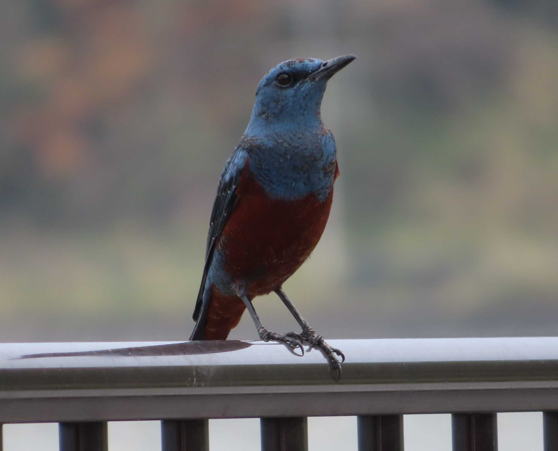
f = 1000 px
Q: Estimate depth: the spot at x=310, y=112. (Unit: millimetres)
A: 542 millimetres.
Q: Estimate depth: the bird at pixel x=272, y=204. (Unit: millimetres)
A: 529 millimetres.
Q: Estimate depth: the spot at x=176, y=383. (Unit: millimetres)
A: 369 millimetres.
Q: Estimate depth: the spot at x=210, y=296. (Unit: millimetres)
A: 590 millimetres.
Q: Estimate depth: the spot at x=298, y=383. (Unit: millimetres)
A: 378 millimetres.
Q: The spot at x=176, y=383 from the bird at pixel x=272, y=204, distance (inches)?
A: 7 inches.
